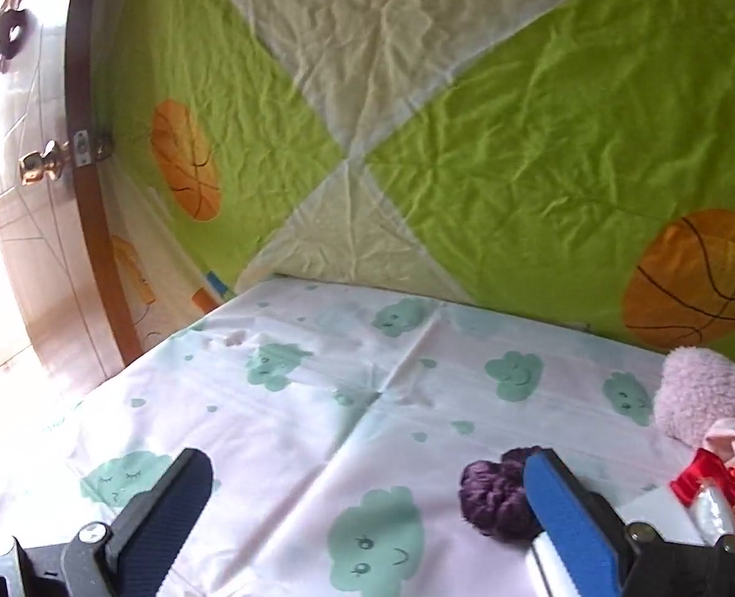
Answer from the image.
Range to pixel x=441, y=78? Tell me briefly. About 249 mm.
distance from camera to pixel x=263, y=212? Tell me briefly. Depth: 397 mm.
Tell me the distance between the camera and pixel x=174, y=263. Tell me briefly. About 538 mm.
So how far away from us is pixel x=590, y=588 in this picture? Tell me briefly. Around 54 mm.
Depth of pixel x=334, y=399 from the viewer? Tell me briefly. Close to 244 mm.
